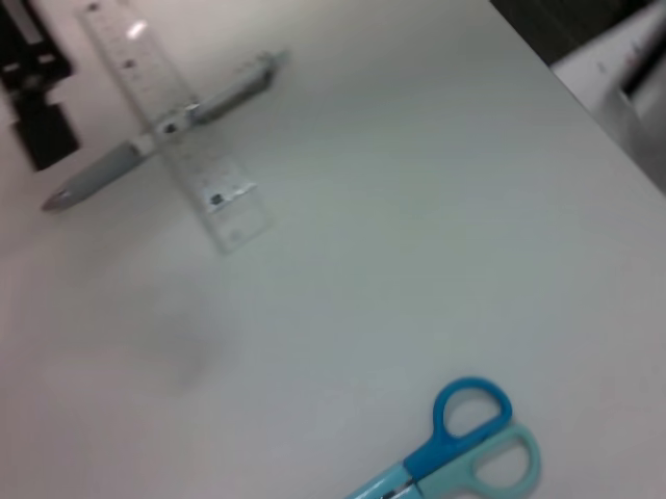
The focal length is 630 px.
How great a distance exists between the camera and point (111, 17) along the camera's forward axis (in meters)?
0.368

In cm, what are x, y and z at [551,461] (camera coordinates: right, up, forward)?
(9.8, -9.2, 28.0)

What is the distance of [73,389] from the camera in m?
0.309

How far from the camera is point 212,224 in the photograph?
0.326 metres

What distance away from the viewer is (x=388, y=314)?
0.304 metres

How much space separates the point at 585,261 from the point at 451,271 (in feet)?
0.206

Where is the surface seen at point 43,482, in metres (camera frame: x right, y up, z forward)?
(-0.132, -0.108, 0.298)

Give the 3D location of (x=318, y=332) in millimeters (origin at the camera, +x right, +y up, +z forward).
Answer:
(-4, -39, 305)

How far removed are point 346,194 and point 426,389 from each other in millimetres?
104

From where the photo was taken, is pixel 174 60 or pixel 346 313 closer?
pixel 346 313

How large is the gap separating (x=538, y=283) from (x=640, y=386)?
62 millimetres

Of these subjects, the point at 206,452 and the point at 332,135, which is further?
the point at 332,135

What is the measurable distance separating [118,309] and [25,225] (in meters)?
0.071

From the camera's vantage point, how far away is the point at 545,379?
0.950 feet

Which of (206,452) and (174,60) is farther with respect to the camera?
(174,60)

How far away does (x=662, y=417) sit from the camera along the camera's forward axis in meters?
0.281

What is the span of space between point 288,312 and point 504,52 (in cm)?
17.8

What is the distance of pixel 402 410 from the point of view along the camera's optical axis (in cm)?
29.1

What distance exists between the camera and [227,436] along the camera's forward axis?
29.5cm

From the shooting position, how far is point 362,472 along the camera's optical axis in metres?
0.285

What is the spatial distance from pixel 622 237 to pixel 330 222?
0.460 ft
